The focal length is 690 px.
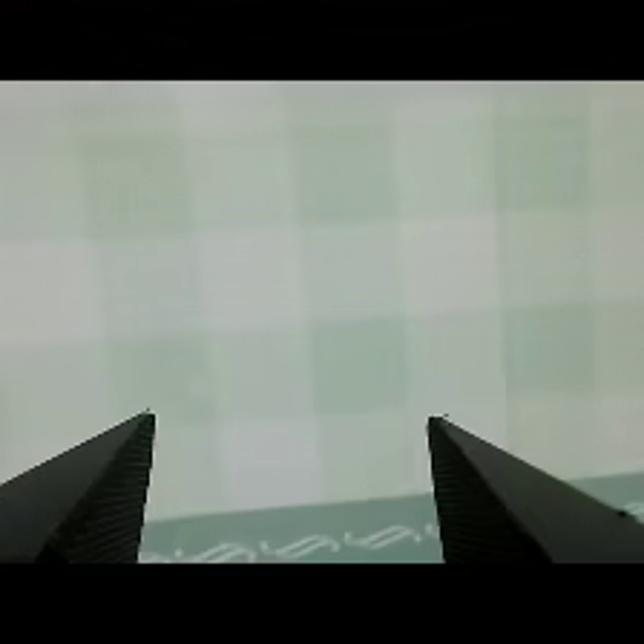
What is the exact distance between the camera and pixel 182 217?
26.5cm

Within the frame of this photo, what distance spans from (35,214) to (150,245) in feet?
0.14

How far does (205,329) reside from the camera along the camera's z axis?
272 millimetres

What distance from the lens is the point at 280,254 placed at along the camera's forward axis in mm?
270

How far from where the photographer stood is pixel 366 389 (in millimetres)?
282

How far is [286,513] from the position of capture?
0.29 metres

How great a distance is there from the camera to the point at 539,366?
0.29 m

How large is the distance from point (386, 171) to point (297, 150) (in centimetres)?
3.6

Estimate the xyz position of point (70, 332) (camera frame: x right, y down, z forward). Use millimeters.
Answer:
(-89, 0, 267)

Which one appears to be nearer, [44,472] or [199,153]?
[44,472]

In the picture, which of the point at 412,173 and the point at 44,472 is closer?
the point at 44,472

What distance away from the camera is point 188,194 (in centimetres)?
26.4

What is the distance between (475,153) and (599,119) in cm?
5.2

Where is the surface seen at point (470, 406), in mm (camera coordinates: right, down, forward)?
(70, 31, 287)

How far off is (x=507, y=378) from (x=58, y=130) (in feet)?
0.66

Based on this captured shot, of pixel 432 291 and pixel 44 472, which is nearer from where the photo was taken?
pixel 44 472

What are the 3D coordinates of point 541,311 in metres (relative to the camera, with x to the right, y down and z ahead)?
(0.099, -0.009, 0.284)

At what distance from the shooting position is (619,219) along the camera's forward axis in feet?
0.92

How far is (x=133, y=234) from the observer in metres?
0.26

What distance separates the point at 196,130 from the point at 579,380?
0.19m

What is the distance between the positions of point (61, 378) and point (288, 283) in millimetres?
96
